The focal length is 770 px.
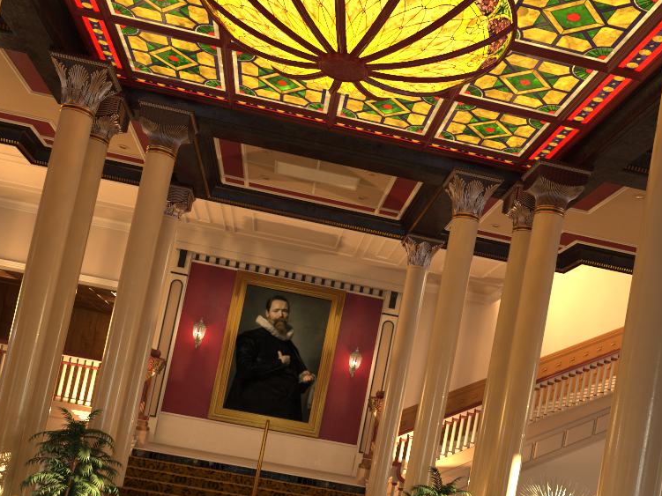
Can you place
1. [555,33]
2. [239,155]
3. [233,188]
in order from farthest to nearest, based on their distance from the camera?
[233,188] → [239,155] → [555,33]

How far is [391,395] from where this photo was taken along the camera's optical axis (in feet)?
41.2

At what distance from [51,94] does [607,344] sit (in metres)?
13.5

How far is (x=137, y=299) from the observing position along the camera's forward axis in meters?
9.44

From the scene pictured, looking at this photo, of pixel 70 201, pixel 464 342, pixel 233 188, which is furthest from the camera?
pixel 464 342

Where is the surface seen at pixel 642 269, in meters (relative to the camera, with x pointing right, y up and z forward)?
(1.71, -0.11, 4.19)

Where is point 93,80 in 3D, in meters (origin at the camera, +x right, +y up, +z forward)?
(-2.63, 1.80, 9.05)

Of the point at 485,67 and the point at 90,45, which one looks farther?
the point at 90,45

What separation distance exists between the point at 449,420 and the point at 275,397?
15.8ft

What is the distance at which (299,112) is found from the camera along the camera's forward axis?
9.95 metres

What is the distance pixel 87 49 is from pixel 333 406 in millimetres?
10148

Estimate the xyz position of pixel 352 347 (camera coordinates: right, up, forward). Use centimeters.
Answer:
(52, -229, 1761)

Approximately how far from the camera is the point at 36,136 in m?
12.9

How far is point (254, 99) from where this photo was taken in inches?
390

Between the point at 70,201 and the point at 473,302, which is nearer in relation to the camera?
the point at 70,201

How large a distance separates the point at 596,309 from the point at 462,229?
1003 cm

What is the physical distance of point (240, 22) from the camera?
7.45 metres

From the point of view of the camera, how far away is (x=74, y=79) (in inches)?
356

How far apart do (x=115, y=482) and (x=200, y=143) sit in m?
5.39

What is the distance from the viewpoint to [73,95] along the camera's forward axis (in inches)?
356

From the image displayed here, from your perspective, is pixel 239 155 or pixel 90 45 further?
pixel 239 155

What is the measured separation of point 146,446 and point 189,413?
11.3ft

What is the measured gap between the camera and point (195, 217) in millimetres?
16437
